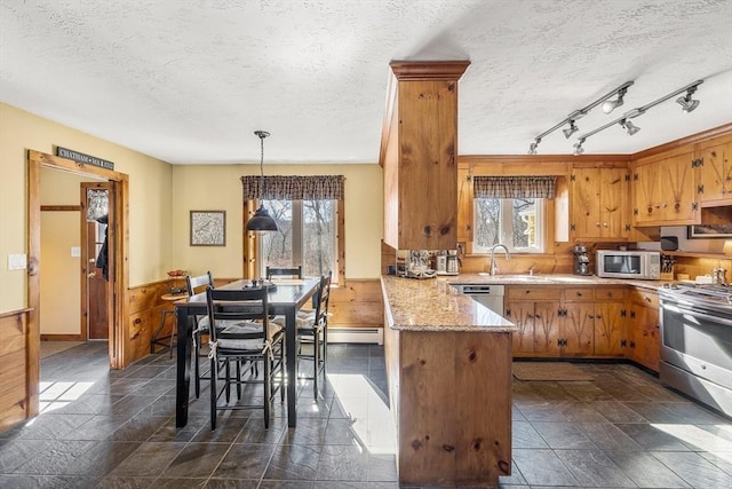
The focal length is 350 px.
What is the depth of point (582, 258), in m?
4.223
